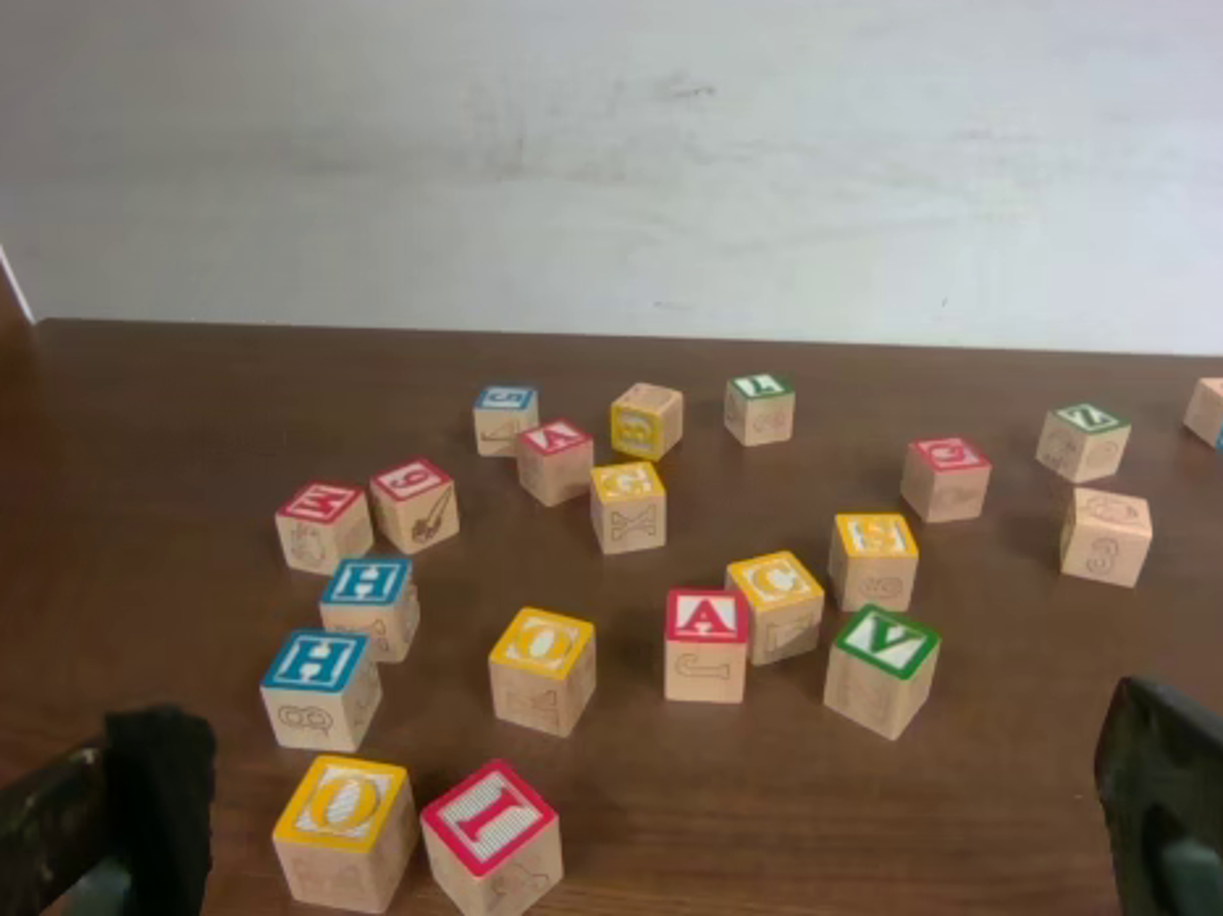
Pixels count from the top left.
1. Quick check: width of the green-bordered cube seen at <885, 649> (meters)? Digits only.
0.037
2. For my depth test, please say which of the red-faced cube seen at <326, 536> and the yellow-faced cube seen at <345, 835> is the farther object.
red-faced cube
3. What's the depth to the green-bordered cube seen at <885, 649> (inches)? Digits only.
11.9
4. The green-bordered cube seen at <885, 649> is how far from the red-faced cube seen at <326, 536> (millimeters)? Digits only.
242
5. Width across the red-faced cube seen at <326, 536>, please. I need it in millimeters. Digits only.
40
